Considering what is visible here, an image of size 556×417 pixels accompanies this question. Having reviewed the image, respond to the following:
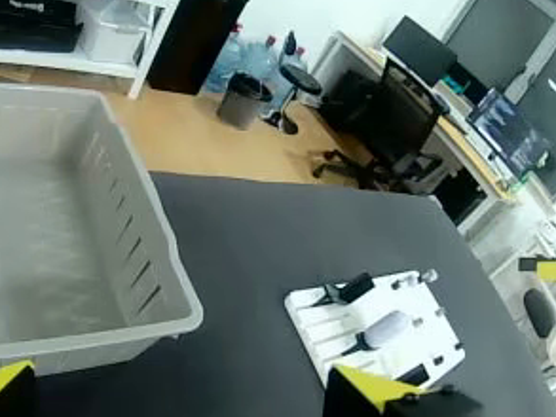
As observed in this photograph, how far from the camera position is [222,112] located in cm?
233.6

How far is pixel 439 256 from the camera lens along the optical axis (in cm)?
72.6

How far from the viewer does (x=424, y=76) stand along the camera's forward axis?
285.1 centimetres

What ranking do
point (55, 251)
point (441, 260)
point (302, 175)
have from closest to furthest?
1. point (55, 251)
2. point (441, 260)
3. point (302, 175)

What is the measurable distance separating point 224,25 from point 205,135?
2.180 feet

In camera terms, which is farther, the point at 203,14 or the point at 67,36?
the point at 203,14

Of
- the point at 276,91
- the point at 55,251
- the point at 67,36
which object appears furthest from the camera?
the point at 276,91

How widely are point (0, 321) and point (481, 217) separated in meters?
2.501

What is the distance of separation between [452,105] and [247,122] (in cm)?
178.9

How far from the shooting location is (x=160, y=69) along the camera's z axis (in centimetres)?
213.3

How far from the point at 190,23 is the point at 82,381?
6.995 ft

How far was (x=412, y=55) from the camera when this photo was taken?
2.873 metres

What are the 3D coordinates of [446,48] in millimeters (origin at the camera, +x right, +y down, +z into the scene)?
(1365, -1206, 2725)

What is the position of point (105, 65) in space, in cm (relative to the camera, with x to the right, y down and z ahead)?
(-82.6, -73.1, 176.6)

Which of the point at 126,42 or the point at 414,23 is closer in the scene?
the point at 126,42

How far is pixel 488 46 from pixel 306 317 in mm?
3438

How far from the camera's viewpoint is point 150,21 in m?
1.841

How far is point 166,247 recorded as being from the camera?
25.5cm

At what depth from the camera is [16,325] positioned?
0.222 metres

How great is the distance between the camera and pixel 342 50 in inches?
119.99

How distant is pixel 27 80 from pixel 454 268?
1.868 metres

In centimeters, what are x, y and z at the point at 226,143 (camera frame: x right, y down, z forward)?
(-27.5, -36.0, 216.7)

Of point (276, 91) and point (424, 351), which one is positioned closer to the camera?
point (424, 351)
